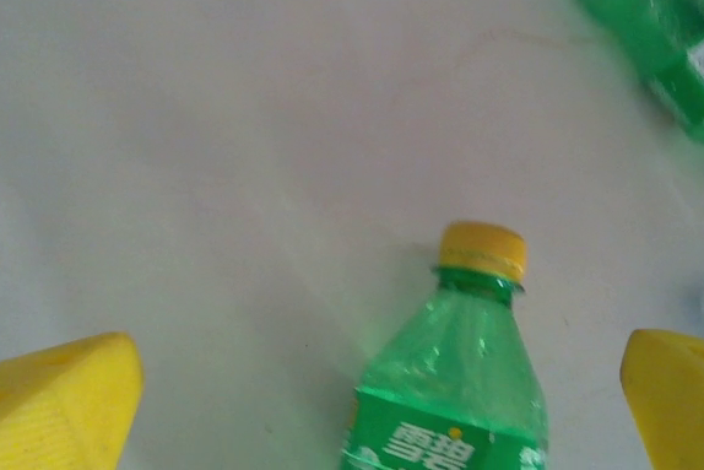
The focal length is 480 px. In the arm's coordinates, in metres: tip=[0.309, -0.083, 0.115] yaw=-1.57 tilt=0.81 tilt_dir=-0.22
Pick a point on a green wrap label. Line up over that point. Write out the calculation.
Green wrap label: pixel (391, 436)
Going straight down, the gripper lands at: (323, 351)
Gap right in the picture ≈ 0.016 m
Gap up in the picture ≈ -0.023 m
Picture right, in the arm's axes = (cos(yaw), sin(yaw)) = (cos(-1.57), sin(-1.57)) = (0.001, -1.000)
Picture up, in the arm's axes = (-sin(yaw), cos(yaw)) = (1.000, 0.001)
Move = gap right × picture right + gap up × picture up = 0.016 × (0.001, -1.000) + (-0.023) × (1.000, 0.001) = (-0.023, -0.016) m
New position = tip + move = (0.309, -0.083) + (-0.023, -0.016) = (0.286, -0.099) m
Distance to move = √((-0.023)² + (-0.016)²) = 0.028 m
Lined up to begin with (within 0.02 m)? 0.028 ≥ 0.02, so no
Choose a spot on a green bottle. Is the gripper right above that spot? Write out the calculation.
Green bottle: pixel (449, 401)
Going straight down, the gripper lands at: (323, 351)
Gap right in the picture ≈ 0.031 m
Gap up in the picture ≈ -0.014 m
Picture right, in the arm's axes = (cos(yaw), sin(yaw)) = (cos(-1.57), sin(-1.57)) = (0.001, -1.000)
Picture up, in the arm's axes = (-sin(yaw), cos(yaw)) = (1.000, 0.001)
Move = gap right × picture right + gap up × picture up = 0.031 × (0.001, -1.000) + (-0.014) × (1.000, 0.001) = (-0.014, -0.031) m
New position = tip + move = (0.309, -0.083) + (-0.014, -0.031) = (0.295, -0.114) m
Distance to move = √((-0.014)² + (-0.031)²) = 0.034 m
Lined up (within 0.02 m)? 0.034 ≥ 0.02, so no
